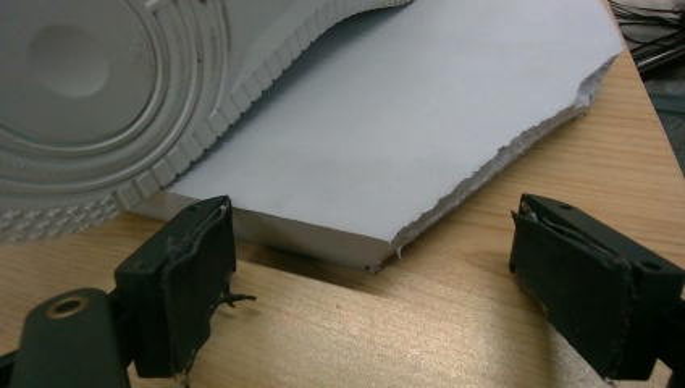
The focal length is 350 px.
Tell me how far into the scene the point at [299, 42] sits, measured from the camera.
A. 89.4 centimeters B. 46.0 centimeters C. 12.1 centimeters D. 23.6 centimeters
C
Which sits further from the lens, the point at [151, 49] or the point at [241, 199]?
A. the point at [151, 49] B. the point at [241, 199]
B
Tell me which of the point at [163, 83] and the point at [289, 138] sits nearer to the lens.
A. the point at [163, 83] B. the point at [289, 138]
A
Using depth, how far is the point at [163, 83] from the point at [299, 42]?
A. 10.3 centimeters B. 2.6 centimeters C. 20.6 centimeters D. 5.1 centimeters
D
distance camera the point at [406, 325]
A. 15.8 centimeters B. 9.5 centimeters C. 5.7 centimeters
B
How far away from the viewer does the point at [511, 325] sit?
A. 5.7 centimeters B. 9.3 centimeters
B
How far from the point at [241, 199] is the point at [151, 49]?
A. 8.0 centimeters B. 14.7 centimeters C. 4.4 centimeters
C
